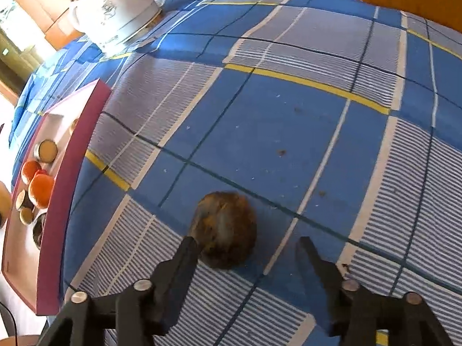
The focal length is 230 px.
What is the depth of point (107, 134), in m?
0.199
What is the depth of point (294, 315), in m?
0.116
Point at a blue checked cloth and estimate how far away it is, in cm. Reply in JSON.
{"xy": [324, 130], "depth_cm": 16.1}
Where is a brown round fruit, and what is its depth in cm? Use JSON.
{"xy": [227, 229], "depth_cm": 11.7}
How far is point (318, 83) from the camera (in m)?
0.177
